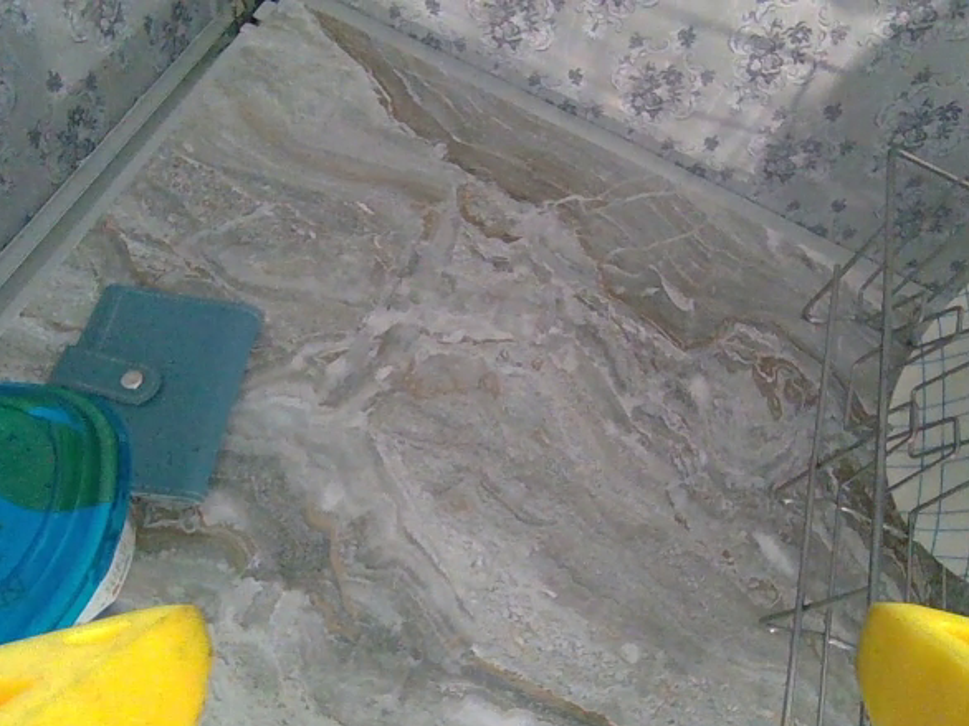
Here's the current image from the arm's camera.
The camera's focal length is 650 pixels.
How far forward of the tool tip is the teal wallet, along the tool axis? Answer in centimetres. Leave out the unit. 22.6
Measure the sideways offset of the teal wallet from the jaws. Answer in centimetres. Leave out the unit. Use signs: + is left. +18.5
